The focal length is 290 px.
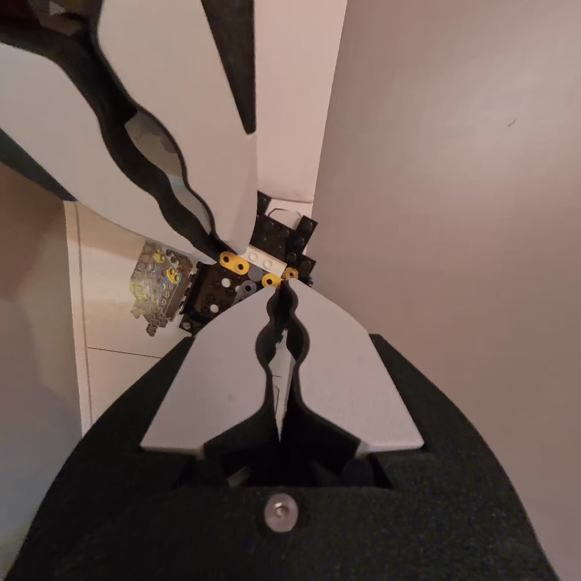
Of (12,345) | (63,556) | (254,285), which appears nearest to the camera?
(63,556)

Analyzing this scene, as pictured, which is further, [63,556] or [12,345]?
[12,345]

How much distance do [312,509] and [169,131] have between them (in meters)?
0.099

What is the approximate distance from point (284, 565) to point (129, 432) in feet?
0.143

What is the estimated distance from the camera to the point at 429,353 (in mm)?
159

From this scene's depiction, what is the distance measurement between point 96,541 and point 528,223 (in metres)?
0.188

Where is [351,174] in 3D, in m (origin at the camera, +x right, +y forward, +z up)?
(0.029, 0.145, 0.054)

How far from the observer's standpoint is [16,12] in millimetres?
79

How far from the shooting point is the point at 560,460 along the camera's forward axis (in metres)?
0.165

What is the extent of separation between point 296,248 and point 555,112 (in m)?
0.125

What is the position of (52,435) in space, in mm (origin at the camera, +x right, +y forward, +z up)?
(-160, 188, -98)

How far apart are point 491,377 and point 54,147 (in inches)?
8.31

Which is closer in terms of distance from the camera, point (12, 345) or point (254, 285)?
point (254, 285)

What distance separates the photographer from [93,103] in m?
0.080

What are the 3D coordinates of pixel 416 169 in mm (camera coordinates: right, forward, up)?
(59, 142, 55)

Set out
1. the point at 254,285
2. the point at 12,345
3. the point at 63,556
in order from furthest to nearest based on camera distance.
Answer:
the point at 12,345 → the point at 254,285 → the point at 63,556

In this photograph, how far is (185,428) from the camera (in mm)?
65

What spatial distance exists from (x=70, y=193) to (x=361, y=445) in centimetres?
11.4

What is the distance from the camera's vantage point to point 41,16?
0.272 ft

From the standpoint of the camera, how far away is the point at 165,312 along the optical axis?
0.164m

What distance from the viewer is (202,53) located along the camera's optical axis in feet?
0.248

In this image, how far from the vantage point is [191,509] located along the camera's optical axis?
0.047 m
